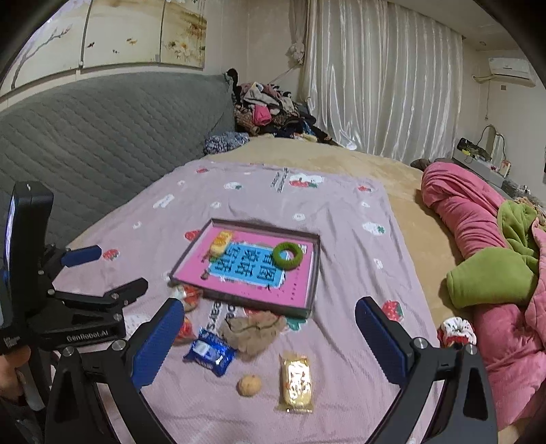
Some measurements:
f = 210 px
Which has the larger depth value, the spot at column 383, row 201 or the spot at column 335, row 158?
the spot at column 335, row 158
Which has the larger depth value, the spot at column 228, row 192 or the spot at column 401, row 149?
the spot at column 401, row 149
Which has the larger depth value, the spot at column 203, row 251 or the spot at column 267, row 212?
the spot at column 267, row 212
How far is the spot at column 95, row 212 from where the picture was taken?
58.9 centimeters
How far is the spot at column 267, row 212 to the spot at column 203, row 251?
23.4 centimeters
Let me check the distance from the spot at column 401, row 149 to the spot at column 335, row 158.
173.2 centimeters
